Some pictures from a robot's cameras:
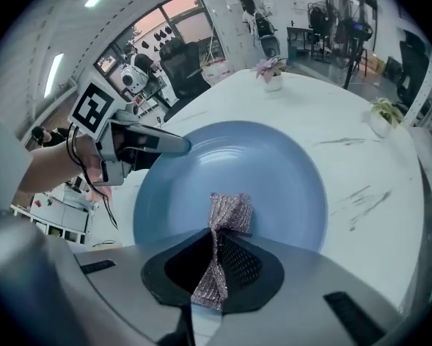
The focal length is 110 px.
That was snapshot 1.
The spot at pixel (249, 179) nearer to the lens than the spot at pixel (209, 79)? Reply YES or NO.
YES.

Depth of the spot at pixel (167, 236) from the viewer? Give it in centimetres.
14.9 cm.

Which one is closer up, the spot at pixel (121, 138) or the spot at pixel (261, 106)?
The spot at pixel (121, 138).

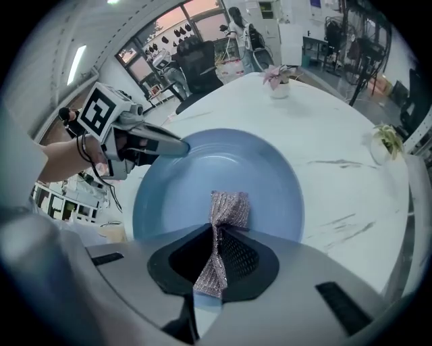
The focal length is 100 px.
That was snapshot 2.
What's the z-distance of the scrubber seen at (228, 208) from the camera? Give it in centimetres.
11.1 cm.

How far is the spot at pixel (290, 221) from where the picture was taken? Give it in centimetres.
10.1 cm.

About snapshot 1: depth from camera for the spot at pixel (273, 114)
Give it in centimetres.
19.9 cm.

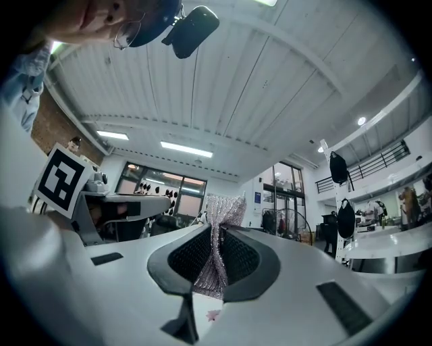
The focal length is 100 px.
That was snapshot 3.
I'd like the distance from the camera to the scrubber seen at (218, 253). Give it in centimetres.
9.5 cm.

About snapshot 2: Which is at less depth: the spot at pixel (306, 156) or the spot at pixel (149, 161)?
The spot at pixel (306, 156).

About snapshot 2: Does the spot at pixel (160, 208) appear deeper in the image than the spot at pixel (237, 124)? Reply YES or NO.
NO.

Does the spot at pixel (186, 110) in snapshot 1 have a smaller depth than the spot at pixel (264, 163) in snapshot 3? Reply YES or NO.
YES.

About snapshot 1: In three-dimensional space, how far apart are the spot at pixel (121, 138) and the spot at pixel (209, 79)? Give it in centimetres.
316.1 cm.

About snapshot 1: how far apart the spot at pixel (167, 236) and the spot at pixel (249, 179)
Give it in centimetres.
15.0 cm.

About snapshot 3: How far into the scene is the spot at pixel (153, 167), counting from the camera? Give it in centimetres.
366.5 cm.

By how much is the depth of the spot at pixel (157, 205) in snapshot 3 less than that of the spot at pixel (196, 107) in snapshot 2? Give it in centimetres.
16.4 cm.

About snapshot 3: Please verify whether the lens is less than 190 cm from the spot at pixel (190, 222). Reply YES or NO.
NO.

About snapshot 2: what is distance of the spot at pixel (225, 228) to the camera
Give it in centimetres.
9.7 cm.

